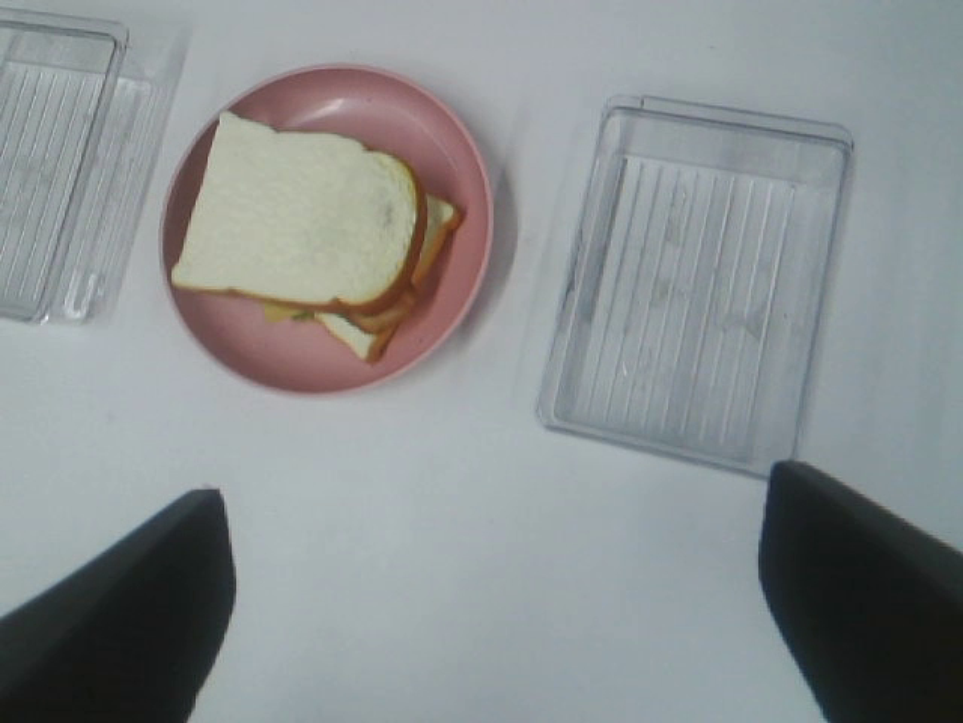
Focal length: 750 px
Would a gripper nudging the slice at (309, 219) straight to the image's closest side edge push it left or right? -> Left.
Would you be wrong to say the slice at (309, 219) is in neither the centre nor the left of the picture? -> Yes.
